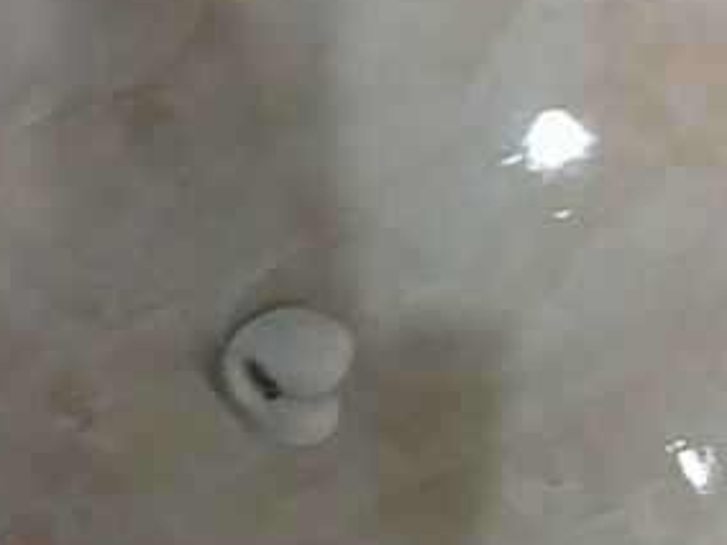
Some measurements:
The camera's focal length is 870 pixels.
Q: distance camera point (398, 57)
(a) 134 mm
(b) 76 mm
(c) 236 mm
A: a
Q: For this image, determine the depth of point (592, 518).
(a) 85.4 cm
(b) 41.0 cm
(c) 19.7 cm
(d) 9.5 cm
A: c
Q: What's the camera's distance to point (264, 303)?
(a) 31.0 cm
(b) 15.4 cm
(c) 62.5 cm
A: b
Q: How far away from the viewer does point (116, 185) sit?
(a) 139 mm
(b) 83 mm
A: a
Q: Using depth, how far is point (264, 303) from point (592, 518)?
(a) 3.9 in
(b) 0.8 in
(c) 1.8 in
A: a
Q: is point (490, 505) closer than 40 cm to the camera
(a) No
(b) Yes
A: b
